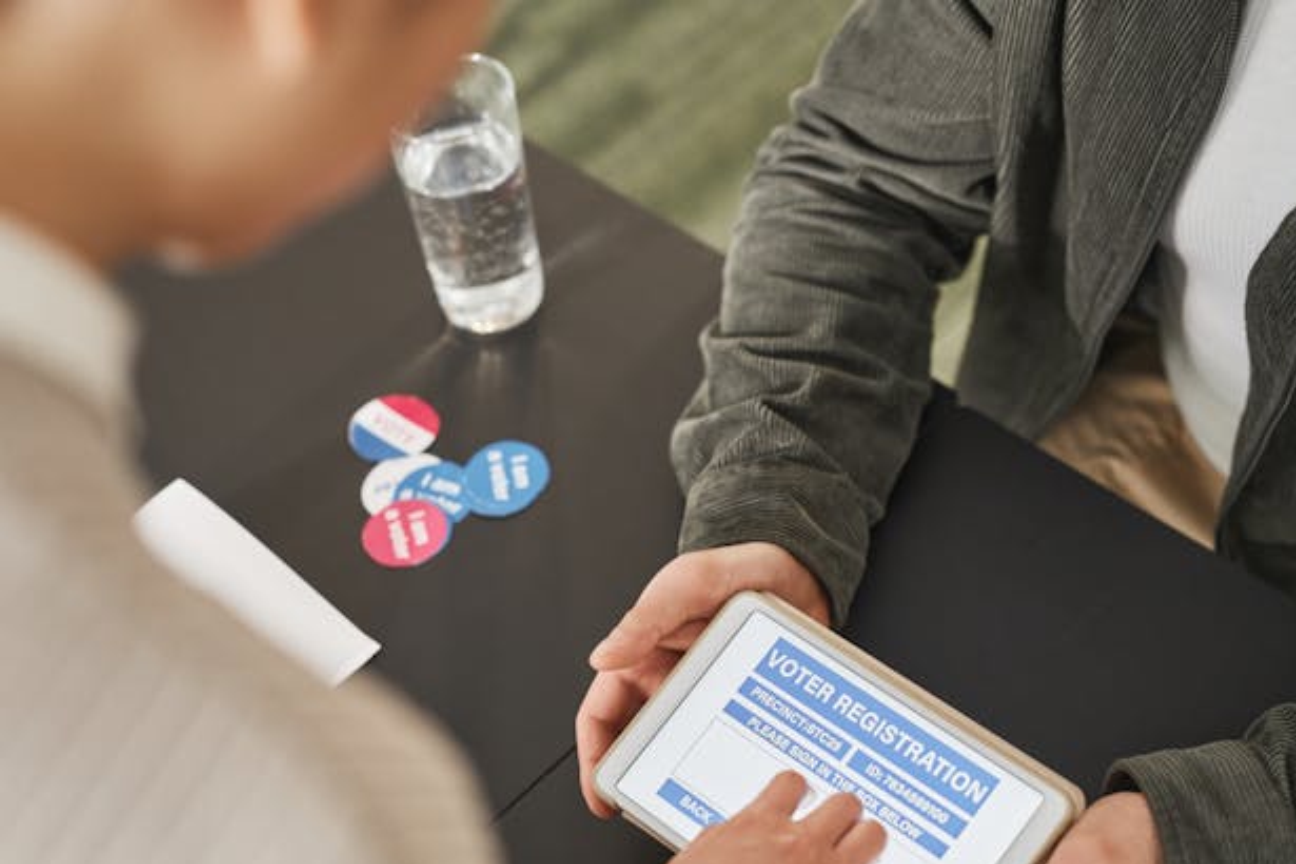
[request] How far is the drinking glass located at [473, 201] away from the tablet located at [860, 753]? Reply in plain English.
[reply] roughly 381 millimetres
[request] Measure the width of the drinking glass located at [473, 201] from the image. Reply in plain English.
[reply] I'd put it at 60 millimetres.
[request] In this picture, how far from the camera is the tablet located at [860, 753]? Reply in plain English.
[reply] About 984 millimetres.
[request] Depth estimate for the drinking glass located at [473, 201], please. Reply in plain English.
[reply] The drinking glass located at [473, 201] sits about 1180 millimetres away.
[request] What is the real-world size of the drinking glass located at [473, 201] at its longest? Reply in plain English.
[reply] Roughly 140 millimetres at its longest.
